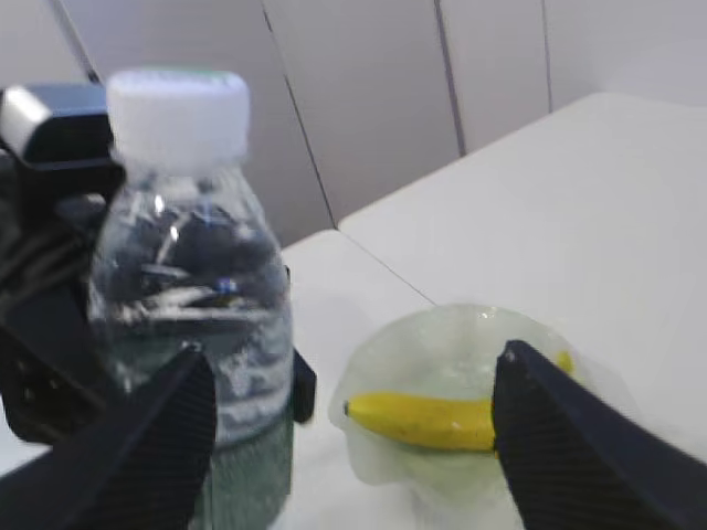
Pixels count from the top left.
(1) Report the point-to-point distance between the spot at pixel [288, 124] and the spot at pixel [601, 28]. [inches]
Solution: 29.3 in
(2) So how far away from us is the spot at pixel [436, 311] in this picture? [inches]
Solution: 22.1 in
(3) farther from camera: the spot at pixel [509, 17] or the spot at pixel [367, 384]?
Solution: the spot at pixel [509, 17]
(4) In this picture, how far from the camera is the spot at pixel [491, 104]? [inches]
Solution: 54.9 in
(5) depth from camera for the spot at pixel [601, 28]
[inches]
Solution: 39.6 in
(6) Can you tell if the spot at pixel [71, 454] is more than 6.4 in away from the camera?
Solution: no
